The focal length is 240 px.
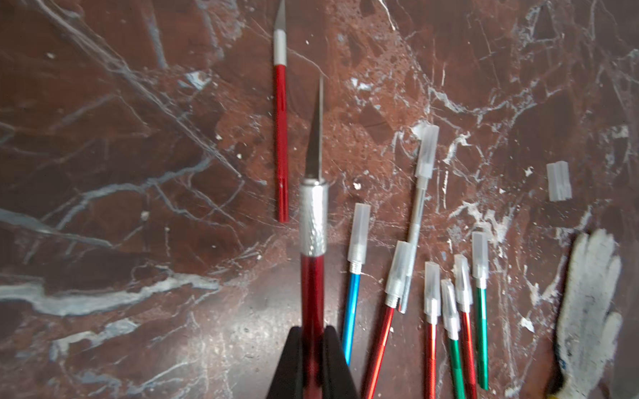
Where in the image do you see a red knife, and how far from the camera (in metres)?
(312, 279), 0.073 metres

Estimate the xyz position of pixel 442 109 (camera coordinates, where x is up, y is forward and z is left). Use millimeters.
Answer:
(75, 220, -109)

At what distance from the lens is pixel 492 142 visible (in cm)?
24.7

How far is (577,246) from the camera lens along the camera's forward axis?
0.991 ft

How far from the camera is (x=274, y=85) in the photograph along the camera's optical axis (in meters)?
0.159

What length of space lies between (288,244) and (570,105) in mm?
381

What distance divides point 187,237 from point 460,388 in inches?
10.22

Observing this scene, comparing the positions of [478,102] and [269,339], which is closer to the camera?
[269,339]

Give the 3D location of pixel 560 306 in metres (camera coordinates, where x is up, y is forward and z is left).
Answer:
(-0.120, 0.300, -0.289)

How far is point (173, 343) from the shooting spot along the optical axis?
0.136 metres

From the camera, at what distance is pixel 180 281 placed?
138mm

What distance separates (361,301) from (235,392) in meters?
0.102

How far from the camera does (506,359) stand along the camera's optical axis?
25.9 cm

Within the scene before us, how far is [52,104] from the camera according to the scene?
0.115 m

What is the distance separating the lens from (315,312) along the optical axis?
0.078 meters

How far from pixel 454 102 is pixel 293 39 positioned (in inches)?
6.10

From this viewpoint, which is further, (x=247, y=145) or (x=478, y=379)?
(x=478, y=379)

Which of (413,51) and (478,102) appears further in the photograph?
(478,102)
